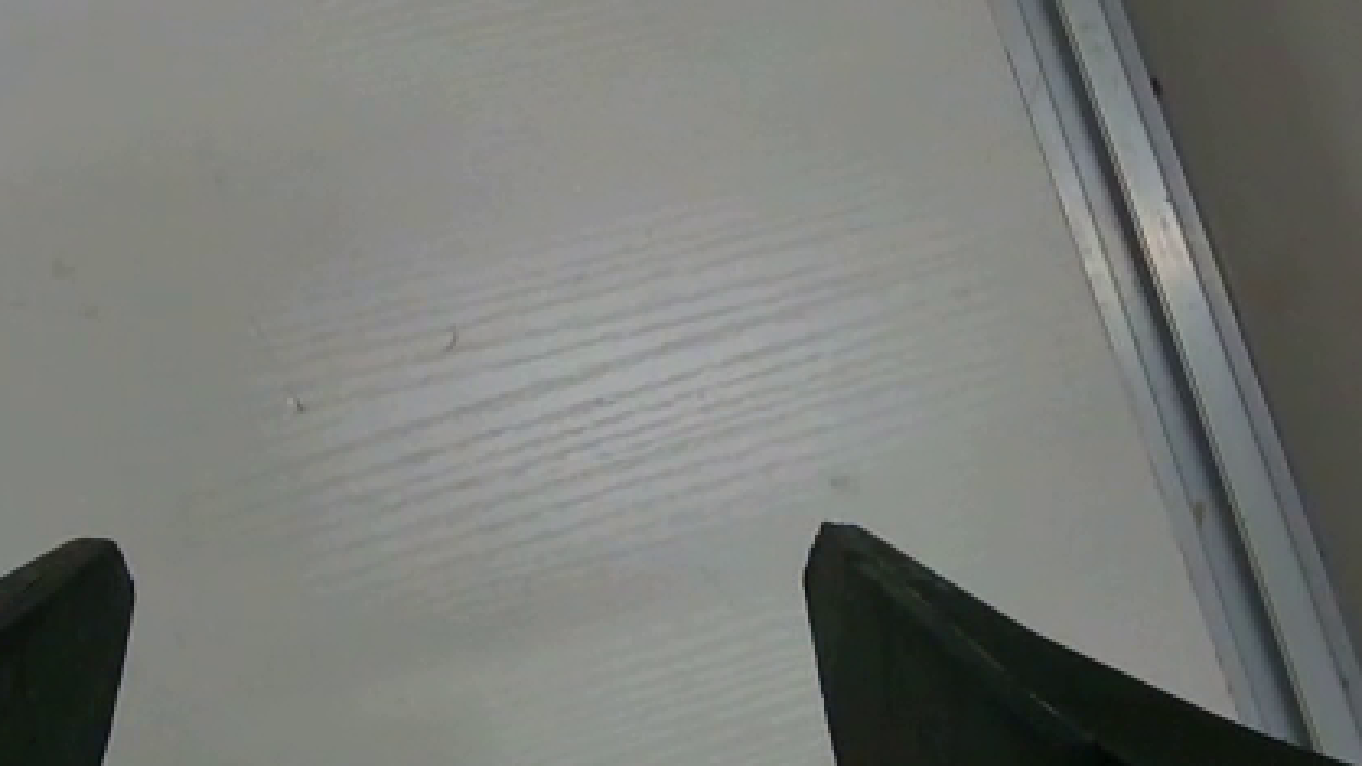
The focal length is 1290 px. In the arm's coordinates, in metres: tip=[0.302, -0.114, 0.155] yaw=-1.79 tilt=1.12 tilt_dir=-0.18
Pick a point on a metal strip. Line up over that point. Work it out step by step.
Metal strip: pixel (1256, 562)
Where the gripper would land: (544, 635)
Offset right in the image ≈ 0.161 m
Offset up in the image ≈ 0.015 m
Image right, in the arm's axes = (cos(yaw), sin(yaw)) = (cos(-1.79), sin(-1.79)) = (-0.217, -0.976)
Image up, in the arm's axes = (-sin(yaw), cos(yaw)) = (0.976, -0.217)
Move = offset right × image right + offset up × image up = 0.161 × (-0.217, -0.976) + 0.015 × (0.976, -0.217) = (-0.020, -0.160) m
Target = tip + move = (0.302, -0.114) + (-0.020, -0.160) = (0.282, -0.274) m
Distance to move = √((-0.020)² + (-0.160)²) = 0.161 m
Lined up already (within 0.02 m)? 0.161 ≥ 0.02, so no
